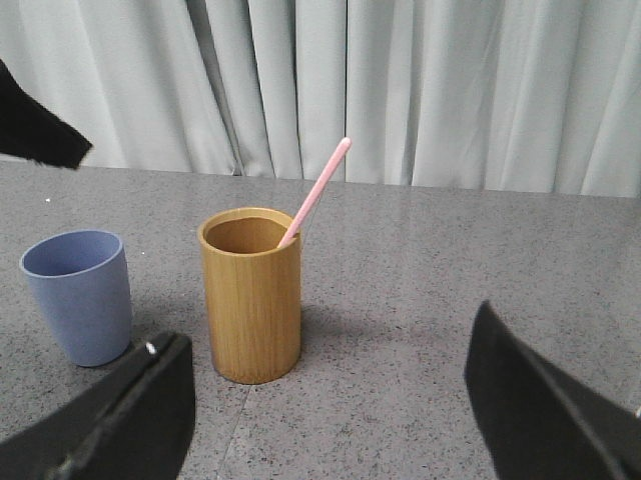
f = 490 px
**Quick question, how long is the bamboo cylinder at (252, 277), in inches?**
5.9 in

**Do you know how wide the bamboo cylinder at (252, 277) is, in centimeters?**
7.6 cm

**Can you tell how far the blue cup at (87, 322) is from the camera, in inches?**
16.1 in

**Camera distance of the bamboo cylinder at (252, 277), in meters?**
0.370 m

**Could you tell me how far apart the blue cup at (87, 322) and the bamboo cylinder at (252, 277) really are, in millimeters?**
152 mm

